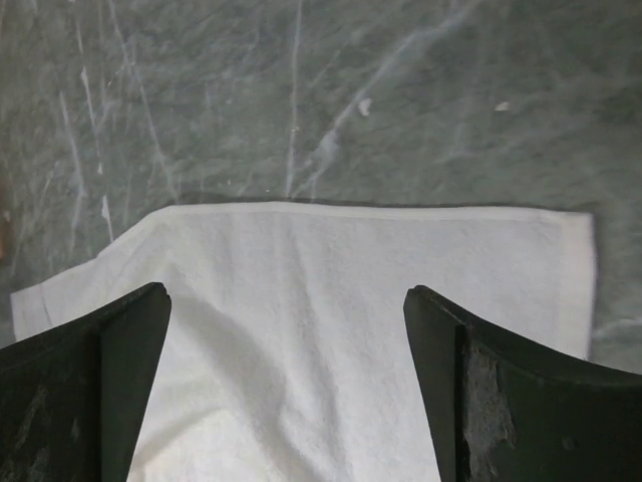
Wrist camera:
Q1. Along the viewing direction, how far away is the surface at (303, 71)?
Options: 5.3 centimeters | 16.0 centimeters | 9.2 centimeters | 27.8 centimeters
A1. 27.8 centimeters

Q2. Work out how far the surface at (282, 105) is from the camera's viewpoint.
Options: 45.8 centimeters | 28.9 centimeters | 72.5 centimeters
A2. 28.9 centimeters

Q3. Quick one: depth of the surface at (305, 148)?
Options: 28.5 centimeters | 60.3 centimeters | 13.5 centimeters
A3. 28.5 centimeters

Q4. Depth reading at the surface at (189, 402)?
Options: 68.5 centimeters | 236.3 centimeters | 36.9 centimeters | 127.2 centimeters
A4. 36.9 centimeters

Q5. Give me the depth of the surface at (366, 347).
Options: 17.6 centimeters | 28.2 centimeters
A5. 28.2 centimeters

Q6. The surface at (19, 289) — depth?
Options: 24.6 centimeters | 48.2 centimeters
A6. 48.2 centimeters

